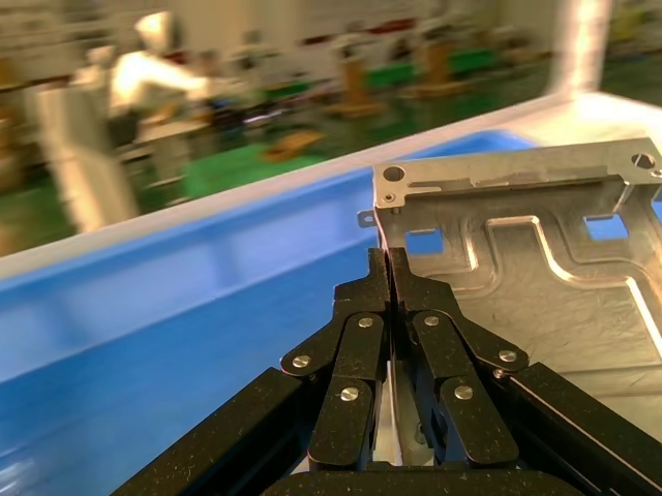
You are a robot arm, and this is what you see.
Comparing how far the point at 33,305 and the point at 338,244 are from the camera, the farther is the point at 338,244.
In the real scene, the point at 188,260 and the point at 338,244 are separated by 13.6 centimetres, point to point.
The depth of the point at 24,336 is 34.6 centimetres.
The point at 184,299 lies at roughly 38.7 centimetres from the camera.
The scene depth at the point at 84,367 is 35.2 centimetres.
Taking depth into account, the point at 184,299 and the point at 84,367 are 8.8 centimetres apart.
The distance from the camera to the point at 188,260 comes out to 37.7 centimetres.
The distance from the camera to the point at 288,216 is 40.0 centimetres.
